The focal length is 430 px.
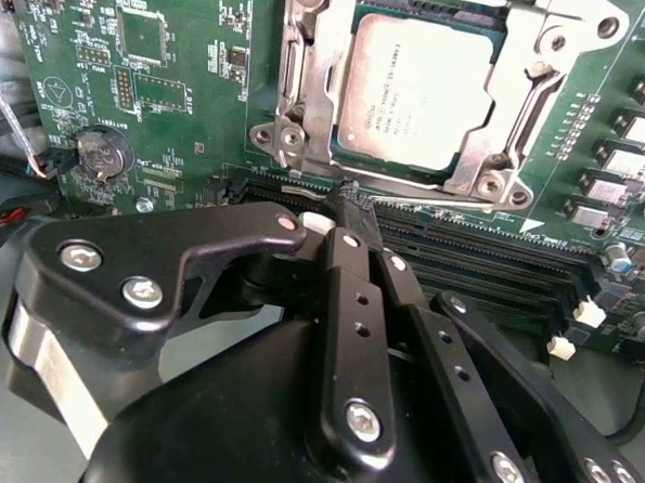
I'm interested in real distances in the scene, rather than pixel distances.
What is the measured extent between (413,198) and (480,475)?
108 mm

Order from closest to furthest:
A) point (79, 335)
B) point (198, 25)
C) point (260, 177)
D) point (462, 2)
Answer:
point (79, 335)
point (462, 2)
point (198, 25)
point (260, 177)

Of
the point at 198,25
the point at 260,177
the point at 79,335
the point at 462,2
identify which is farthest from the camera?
the point at 260,177

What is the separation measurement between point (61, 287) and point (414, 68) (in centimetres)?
10.7

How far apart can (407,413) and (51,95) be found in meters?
0.176

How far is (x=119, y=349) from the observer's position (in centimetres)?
6.8

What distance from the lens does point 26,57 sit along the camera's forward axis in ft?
0.519

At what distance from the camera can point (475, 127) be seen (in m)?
0.132

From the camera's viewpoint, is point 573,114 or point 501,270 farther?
point 501,270

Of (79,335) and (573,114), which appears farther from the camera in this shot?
(573,114)

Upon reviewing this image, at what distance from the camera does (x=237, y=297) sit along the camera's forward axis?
0.113 metres

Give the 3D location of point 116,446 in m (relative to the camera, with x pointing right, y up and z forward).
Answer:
(-0.026, -0.026, 0.053)

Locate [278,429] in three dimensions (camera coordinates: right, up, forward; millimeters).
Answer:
(-7, -28, 64)

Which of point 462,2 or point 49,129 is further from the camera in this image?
point 49,129

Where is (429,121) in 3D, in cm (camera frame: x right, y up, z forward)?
(3.3, 3.7, 13.3)

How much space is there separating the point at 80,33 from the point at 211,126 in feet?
0.180

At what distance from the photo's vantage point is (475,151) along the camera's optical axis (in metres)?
0.136

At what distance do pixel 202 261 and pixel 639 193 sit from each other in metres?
0.141

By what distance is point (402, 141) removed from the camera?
138 mm

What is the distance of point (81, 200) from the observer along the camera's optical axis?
0.198 meters

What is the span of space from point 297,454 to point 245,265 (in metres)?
0.055

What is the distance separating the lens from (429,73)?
124 mm

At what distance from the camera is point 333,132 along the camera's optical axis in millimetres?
144
